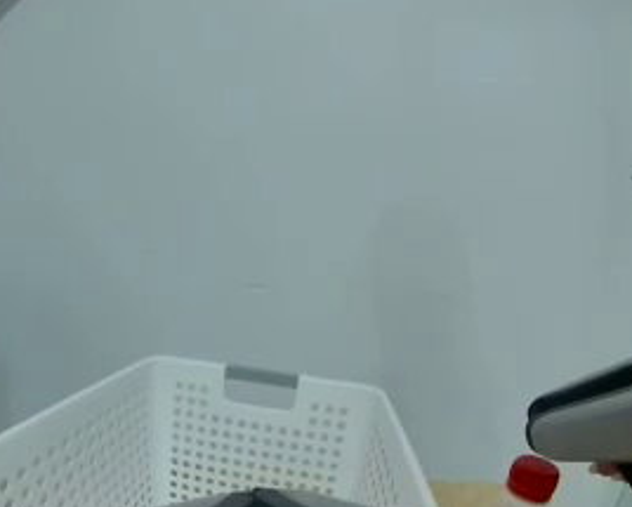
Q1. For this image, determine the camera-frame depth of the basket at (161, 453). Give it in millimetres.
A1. 336mm

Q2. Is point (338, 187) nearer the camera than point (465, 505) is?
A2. no

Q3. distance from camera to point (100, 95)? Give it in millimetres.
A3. 832mm

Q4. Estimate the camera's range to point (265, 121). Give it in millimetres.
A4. 847mm

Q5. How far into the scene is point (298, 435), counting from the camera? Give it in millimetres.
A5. 342mm

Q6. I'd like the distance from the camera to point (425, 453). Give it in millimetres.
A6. 812mm

